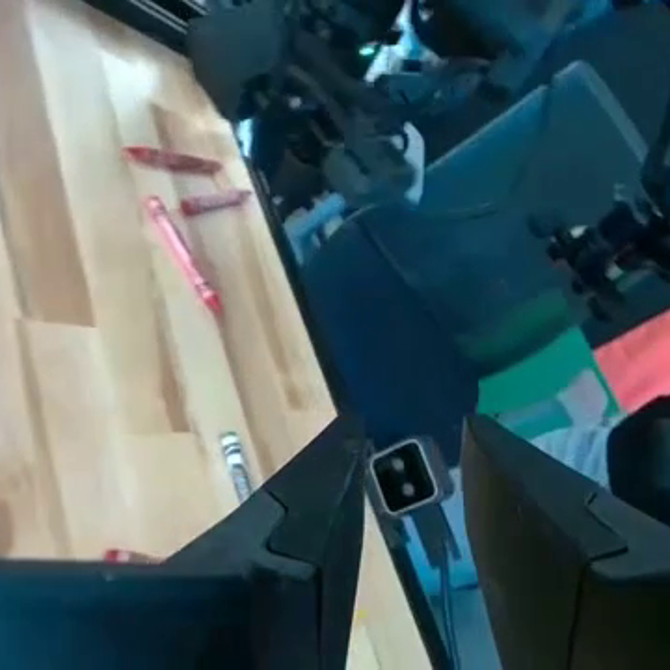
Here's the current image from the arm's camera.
How far do the fingertips need to slide left or right to match up with the red crayon at column 170, row 235, in inches? Use a full sentence.
The TCP must translate sideways to align with the red crayon at column 170, row 235, by 5.6in left.
would 9in of forward travel leave the gripper short of the red crayon at column 170, row 235
Yes or no?
Yes
